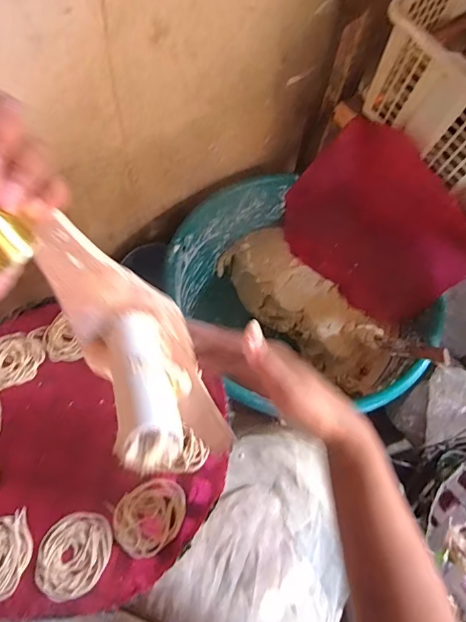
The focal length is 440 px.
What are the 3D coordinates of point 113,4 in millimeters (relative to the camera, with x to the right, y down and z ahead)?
(-130, -332, 474)

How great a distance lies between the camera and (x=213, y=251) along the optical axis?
87.6 centimetres

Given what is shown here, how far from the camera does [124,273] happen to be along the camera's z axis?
0.926 feet

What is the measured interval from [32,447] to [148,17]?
1.690 ft

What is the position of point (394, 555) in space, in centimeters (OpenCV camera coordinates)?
(12.6, 19.2, 35.8)

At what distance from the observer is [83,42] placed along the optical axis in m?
0.484

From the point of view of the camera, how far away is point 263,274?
0.832m

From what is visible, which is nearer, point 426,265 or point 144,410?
point 144,410

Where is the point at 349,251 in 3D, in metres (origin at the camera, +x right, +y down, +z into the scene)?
(0.209, -0.108, 0.817)

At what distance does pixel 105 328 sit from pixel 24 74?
346 millimetres

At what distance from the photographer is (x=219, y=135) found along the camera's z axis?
0.733m

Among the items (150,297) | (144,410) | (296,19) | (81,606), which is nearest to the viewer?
(144,410)

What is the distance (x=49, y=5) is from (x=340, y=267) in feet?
1.958

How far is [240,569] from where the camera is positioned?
0.548 m

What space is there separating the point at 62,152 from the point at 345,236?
494 mm

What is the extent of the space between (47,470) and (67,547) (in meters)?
0.083

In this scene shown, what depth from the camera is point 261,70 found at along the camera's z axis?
68.0 centimetres

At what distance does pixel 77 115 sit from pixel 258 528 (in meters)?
0.568

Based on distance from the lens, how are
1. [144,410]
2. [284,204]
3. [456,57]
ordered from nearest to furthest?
[144,410] < [456,57] < [284,204]

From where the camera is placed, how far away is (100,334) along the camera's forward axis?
0.960 feet

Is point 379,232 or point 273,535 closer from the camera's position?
point 273,535

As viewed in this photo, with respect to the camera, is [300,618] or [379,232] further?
[379,232]

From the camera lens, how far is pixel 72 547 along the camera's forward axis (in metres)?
0.453
